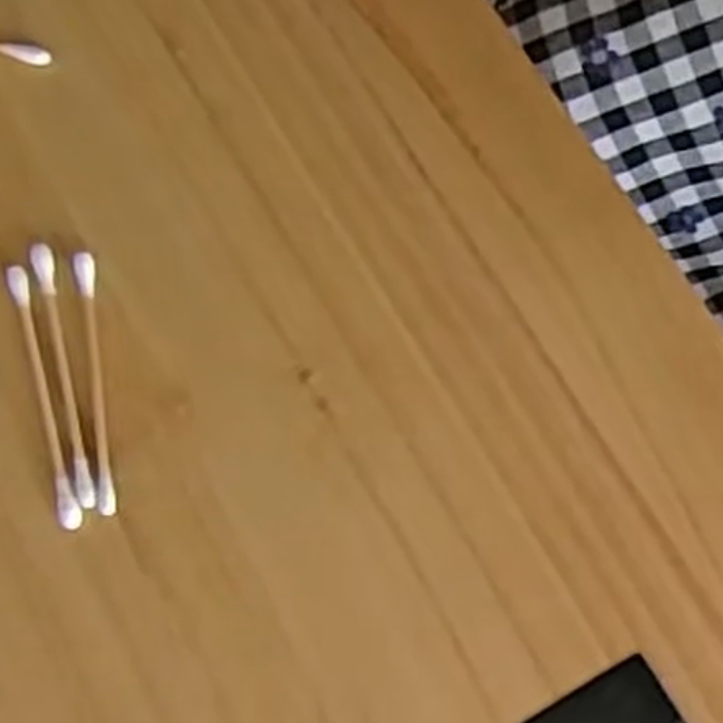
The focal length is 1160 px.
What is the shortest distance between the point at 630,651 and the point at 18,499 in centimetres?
16.2

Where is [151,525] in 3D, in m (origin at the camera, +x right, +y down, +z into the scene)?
(-0.053, 0.043, 0.311)

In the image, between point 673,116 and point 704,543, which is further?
point 673,116

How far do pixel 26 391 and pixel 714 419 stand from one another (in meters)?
0.18

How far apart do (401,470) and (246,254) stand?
7.4 centimetres

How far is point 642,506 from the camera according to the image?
291 mm

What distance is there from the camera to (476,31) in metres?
0.33

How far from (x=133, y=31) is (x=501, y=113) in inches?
4.32

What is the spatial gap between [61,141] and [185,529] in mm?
117

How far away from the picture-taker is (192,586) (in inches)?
12.02

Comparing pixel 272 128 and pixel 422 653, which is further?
pixel 272 128

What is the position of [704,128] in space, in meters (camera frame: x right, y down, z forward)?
(0.103, -0.070, 0.341)

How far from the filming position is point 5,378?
328mm

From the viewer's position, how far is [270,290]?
32.2 centimetres

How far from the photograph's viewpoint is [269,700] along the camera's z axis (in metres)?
0.29

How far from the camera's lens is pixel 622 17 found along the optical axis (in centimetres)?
33.8

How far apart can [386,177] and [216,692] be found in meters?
0.14

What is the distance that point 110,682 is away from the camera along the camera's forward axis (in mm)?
302

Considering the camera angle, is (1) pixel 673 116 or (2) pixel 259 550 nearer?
(2) pixel 259 550

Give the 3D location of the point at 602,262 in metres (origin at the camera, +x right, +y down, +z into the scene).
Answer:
(0.065, -0.026, 0.306)

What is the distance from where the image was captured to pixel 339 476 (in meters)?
0.31
